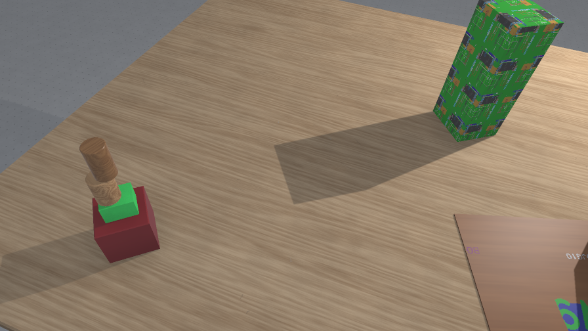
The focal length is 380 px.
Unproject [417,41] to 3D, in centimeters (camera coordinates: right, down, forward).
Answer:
(24.9, -25.1, 76.4)

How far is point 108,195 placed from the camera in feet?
1.19

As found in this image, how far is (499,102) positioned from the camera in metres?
0.53

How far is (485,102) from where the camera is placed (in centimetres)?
51.8

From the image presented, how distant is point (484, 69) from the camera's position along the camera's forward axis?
1.613 feet

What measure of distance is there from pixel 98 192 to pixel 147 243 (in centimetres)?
8.5

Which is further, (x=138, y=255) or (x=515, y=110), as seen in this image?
(x=515, y=110)

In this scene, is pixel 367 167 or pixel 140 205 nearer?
pixel 140 205

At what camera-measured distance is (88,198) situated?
46.9cm

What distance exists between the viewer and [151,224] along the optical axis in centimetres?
40.7

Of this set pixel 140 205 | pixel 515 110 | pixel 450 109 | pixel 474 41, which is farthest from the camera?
pixel 515 110

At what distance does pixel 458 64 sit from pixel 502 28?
0.09 meters

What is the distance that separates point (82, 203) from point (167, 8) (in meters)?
2.04

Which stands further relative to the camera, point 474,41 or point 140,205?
point 474,41

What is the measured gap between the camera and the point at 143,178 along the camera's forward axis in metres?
0.49

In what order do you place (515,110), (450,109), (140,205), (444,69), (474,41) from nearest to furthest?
1. (140,205)
2. (474,41)
3. (450,109)
4. (515,110)
5. (444,69)

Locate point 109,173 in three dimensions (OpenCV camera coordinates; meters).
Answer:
(-0.169, 0.007, 0.346)

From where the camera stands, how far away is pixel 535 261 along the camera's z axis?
0.44 meters

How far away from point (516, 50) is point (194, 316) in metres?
0.48

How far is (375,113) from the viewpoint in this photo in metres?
0.60

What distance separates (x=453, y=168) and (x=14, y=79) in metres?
1.92

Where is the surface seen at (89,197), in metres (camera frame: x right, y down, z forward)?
(-0.254, 0.039, 0.470)

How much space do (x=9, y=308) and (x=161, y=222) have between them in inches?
6.43
